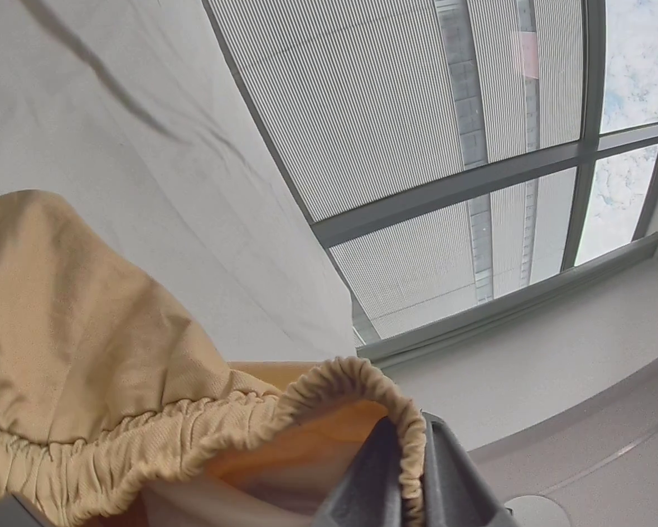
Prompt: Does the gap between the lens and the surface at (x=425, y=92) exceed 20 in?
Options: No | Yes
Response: Yes

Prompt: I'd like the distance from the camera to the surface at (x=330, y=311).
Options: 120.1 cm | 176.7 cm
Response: 120.1 cm

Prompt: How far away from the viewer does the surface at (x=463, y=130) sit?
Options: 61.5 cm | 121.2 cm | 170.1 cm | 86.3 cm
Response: 121.2 cm

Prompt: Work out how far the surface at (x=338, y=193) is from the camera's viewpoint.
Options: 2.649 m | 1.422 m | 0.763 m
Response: 1.422 m

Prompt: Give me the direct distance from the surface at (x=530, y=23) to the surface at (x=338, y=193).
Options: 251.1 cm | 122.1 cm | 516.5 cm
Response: 122.1 cm

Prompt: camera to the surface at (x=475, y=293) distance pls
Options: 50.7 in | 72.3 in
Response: 72.3 in

